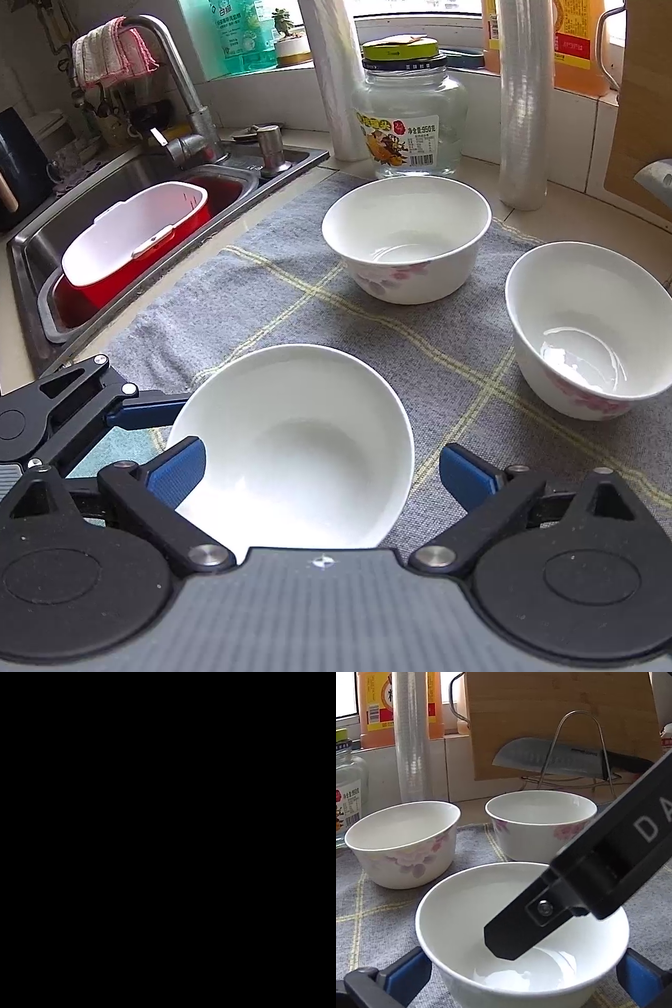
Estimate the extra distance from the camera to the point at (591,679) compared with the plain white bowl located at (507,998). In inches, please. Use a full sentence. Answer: The distance from the camera to the point at (591,679) minus the distance to the plain white bowl located at (507,998) comes out to 14.5 inches.
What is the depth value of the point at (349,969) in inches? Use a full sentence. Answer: The image puts the point at (349,969) at a depth of 7.2 inches.
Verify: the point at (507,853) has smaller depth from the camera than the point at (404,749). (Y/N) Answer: Y
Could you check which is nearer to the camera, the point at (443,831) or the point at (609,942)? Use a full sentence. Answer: In the comparison between the point at (443,831) and the point at (609,942), the closer to the camera is the point at (609,942).
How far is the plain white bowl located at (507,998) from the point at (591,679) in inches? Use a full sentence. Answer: The Euclidean distance from the plain white bowl located at (507,998) to the point at (591,679) measures 20.2 inches.
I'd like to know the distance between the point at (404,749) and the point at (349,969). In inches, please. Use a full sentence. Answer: The real-world distance between the point at (404,749) and the point at (349,969) is approximately 11.5 inches.
